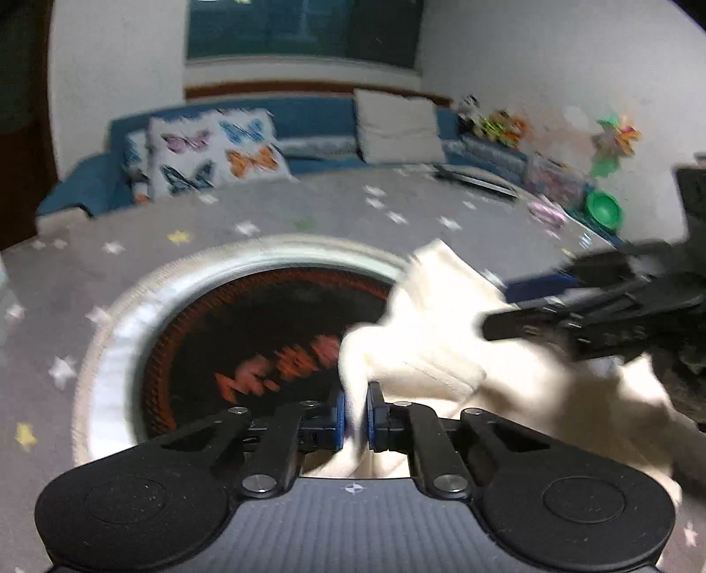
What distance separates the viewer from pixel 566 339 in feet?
0.436

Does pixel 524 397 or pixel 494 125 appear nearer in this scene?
pixel 524 397

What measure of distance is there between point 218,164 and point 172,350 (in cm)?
121.4

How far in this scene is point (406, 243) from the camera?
336 mm

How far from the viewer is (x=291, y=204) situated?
1.256 ft

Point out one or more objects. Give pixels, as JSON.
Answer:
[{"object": "cream garment", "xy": [423, 352]}]

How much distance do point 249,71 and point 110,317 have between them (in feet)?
7.199

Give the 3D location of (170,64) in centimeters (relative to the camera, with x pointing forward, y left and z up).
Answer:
(112.7, 95.2, 126.6)

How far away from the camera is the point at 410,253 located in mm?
322

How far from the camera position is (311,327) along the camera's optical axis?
23.2 centimetres

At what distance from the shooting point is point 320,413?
0.101m

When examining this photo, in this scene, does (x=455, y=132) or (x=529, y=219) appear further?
(x=455, y=132)

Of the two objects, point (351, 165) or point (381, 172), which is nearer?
point (381, 172)

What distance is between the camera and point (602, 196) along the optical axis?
4.667 ft

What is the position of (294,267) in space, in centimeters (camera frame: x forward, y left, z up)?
(28.3, 5.4, 3.7)

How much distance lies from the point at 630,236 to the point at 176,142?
2386 mm

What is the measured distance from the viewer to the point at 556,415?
17.8 cm

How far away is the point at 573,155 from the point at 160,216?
7.157ft
